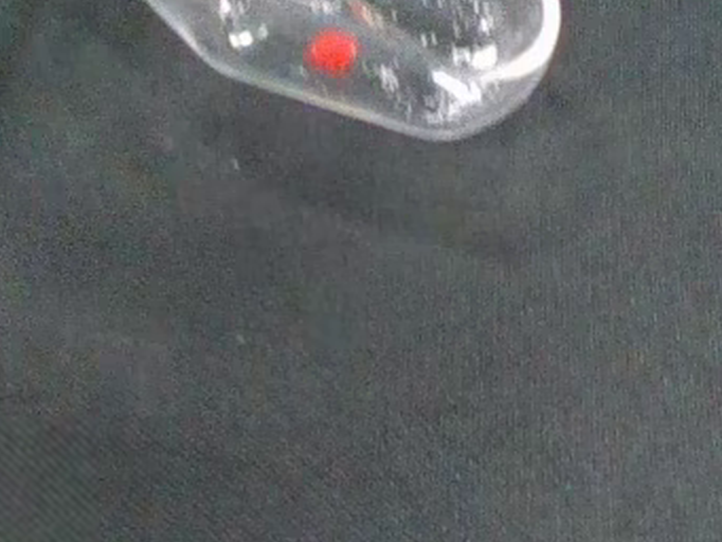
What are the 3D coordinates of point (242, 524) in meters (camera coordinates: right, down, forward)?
(-0.015, 0.031, 0.161)

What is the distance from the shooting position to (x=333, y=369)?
17.4 centimetres

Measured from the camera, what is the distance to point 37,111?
196mm

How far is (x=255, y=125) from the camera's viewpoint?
0.645 ft

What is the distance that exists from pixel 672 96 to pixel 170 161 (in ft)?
0.26

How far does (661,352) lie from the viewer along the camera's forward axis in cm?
17.7

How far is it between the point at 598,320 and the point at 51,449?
0.07 metres

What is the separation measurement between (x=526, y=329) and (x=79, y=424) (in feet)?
0.20

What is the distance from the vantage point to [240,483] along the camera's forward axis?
0.16 meters

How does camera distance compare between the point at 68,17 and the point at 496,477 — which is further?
the point at 68,17

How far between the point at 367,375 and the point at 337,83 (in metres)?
0.05

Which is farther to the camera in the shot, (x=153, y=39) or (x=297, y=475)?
(x=153, y=39)

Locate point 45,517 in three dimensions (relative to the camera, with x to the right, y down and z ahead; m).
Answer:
(-0.039, 0.030, 0.160)

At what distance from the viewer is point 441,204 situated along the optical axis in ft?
0.62

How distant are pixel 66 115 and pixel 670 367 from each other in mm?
96

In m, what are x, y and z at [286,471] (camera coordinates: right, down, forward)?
(-0.009, 0.026, 0.165)

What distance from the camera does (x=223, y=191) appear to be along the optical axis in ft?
0.62

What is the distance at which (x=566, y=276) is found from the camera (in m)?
0.18

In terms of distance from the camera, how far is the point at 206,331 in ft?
0.58

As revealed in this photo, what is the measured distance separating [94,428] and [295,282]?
0.03m
